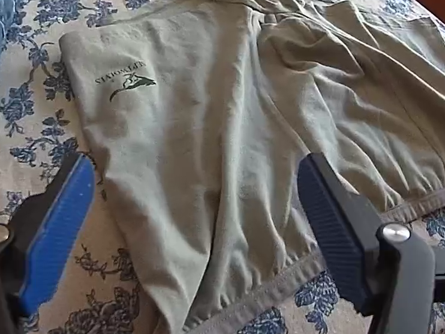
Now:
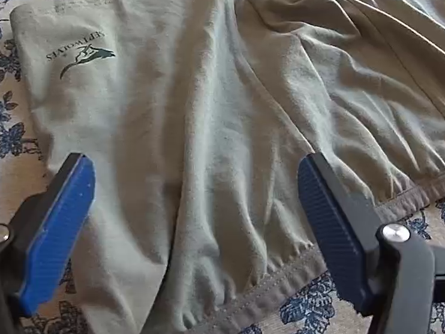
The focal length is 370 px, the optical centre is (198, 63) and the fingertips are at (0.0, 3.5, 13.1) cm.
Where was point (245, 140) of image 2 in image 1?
[267, 159]
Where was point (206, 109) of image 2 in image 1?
[237, 133]
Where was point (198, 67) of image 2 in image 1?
[230, 98]
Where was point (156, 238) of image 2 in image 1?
[200, 233]
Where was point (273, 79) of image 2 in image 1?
[291, 110]
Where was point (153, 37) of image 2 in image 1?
[188, 69]
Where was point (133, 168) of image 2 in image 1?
[178, 178]
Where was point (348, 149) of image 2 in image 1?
[350, 170]
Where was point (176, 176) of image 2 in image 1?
[215, 186]
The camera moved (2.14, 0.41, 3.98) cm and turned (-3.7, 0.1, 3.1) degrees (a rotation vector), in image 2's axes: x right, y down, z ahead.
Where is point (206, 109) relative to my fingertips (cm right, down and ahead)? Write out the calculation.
Same point in image 1: (237, 133)
Lens distortion: small
Corrected for the turn = (237, 133) rotated by (3.7, -0.1, -3.1) degrees = (239, 106)
Disparity in x = 239 - 206 = 33 px
Pixels from centre = 239 - 198 = 41 px
Depth = (focal length * move right - pixels from centre * move ahead) / disparity = (370 * 2.14 - 41 * 3.98) / 33 = (791.8 - 163.18) / 33 = 628.62 / 33 = 19.0 cm
Right of the camera = (x - centre x) * depth / focal length = (206 - 198) * 19.0 / 370 = 0.4 cm
Down from the camera = (y - centre y) * depth / focal length = (109 - 63) * 19.0 / 370 = 2.4 cm
From the fingertips = (right, down, depth) - fingertips = (0.4, 2.4, 19.0) - (0.0, 3.5, 13.1) = (0.4, -1.1, 5.9) cm
Between the fingers? no
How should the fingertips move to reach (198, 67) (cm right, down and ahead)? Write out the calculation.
Same point in image 1: (230, 98)
Lens distortion: small
Corrected for the turn = (230, 98) rotated by (3.7, -0.1, -3.1) degrees = (230, 72)
Disparity in x = 230 - 198 = 32 px
Pixels from centre = 230 - 198 = 32 px
Depth = (focal length * move right - pixels from centre * move ahead) / disparity = (370 * 2.14 - 32 * 3.98) / 32 = (791.8 - 127.36) / 32 = 664.44 / 32 = 20.8 cm
Right of the camera = (x - centre x) * depth / focal length = (198 - 198) * 20.8 / 370 = 0.0 cm
Down from the camera = (y - centre y) * depth / focal length = (67 - 63) * 20.8 / 370 = 0.2 cm
From the fingertips = (right, down, depth) - fingertips = (0.0, 0.2, 20.8) - (0.0, 3.5, 13.1) = (0.0, -3.3, 7.7) cm
Between the fingers? no
